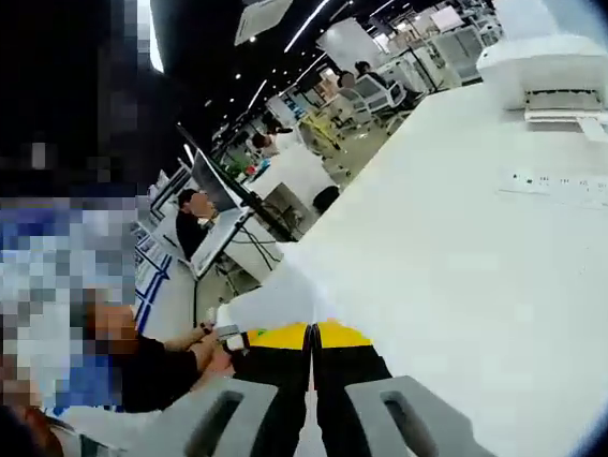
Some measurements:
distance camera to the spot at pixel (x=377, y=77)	91.6 inches
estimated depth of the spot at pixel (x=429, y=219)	9.2 inches
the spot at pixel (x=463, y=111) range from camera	13.2 inches
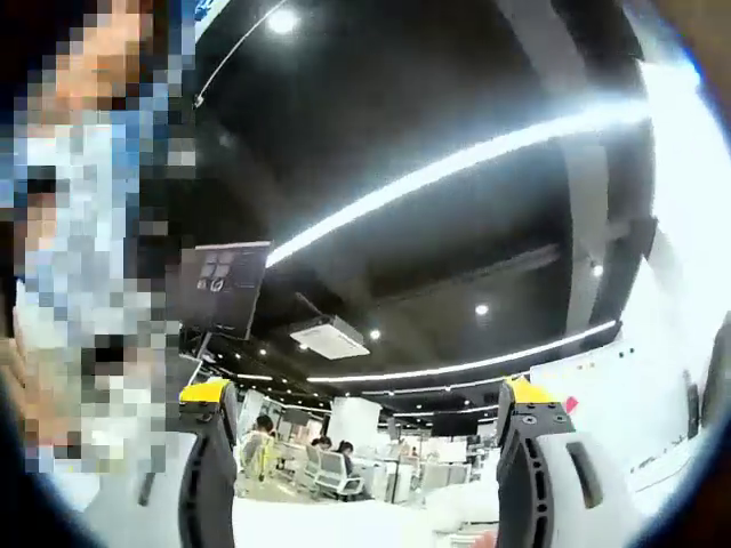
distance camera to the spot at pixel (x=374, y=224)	89.3 inches
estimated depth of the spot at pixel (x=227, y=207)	92.0 inches
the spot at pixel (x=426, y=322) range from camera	124.0 inches
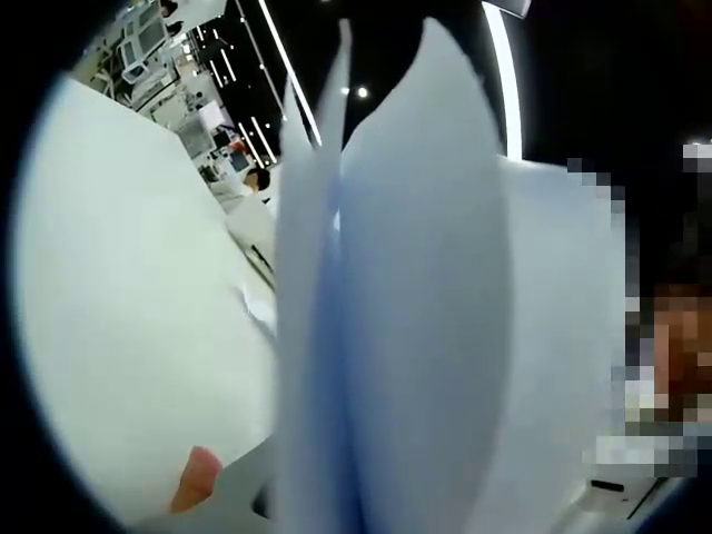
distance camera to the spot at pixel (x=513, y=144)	57.6 inches
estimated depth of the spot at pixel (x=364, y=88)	92.6 inches
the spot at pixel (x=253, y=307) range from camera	13.7 inches
